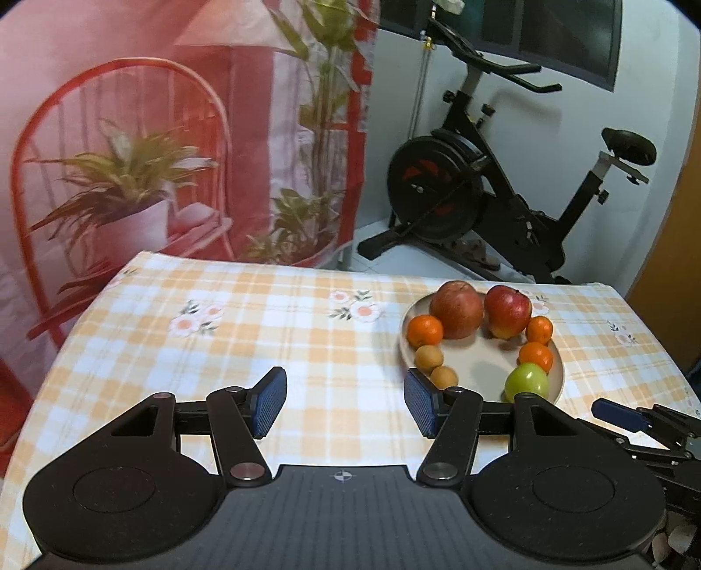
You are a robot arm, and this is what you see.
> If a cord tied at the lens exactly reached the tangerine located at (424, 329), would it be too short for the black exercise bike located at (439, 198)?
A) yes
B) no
A
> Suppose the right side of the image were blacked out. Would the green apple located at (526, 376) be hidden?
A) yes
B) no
A
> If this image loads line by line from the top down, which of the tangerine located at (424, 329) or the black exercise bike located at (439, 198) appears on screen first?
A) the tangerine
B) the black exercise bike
B
